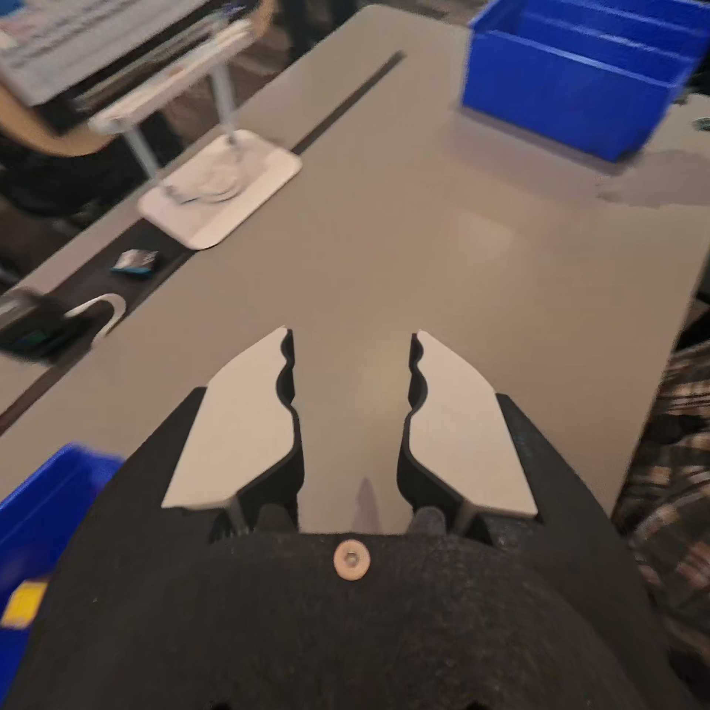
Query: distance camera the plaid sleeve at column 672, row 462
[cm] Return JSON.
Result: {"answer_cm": 30.2}
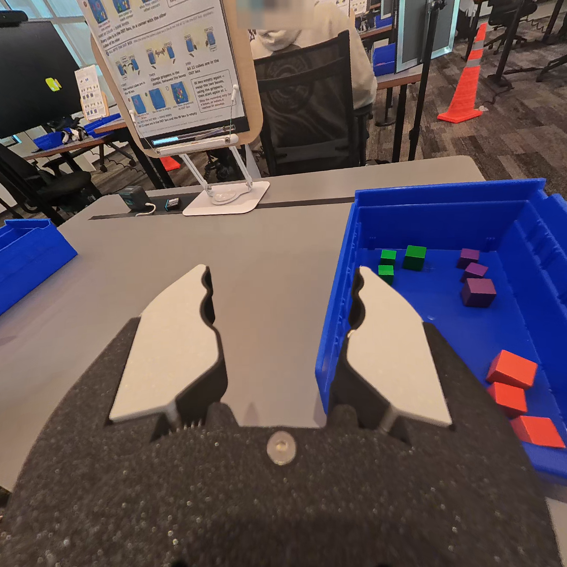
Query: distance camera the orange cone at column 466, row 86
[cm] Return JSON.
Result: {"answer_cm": 235.8}
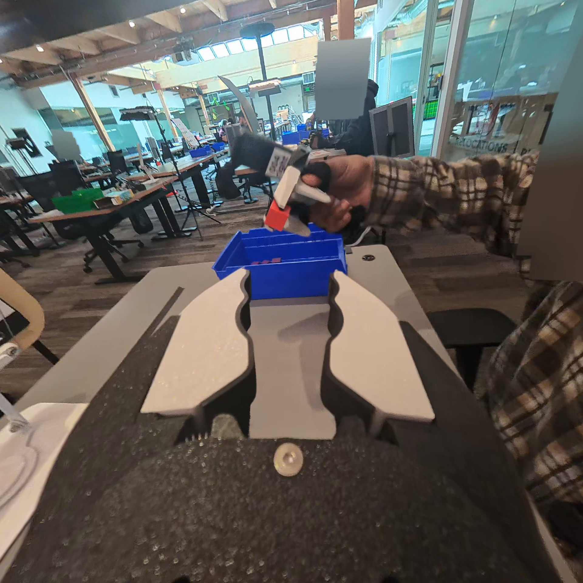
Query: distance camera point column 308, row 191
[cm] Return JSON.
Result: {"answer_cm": 26.2}
